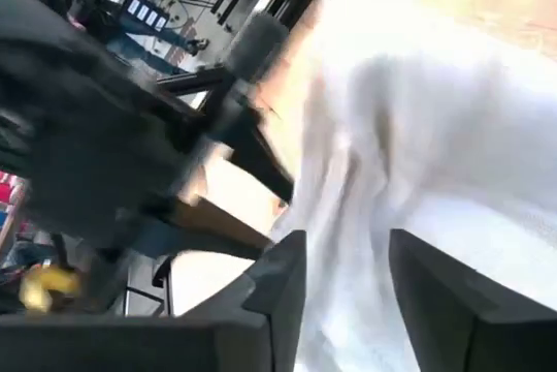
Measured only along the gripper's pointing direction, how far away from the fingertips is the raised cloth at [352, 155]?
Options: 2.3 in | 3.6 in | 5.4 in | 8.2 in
5.4 in
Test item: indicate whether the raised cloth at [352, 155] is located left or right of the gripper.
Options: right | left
right
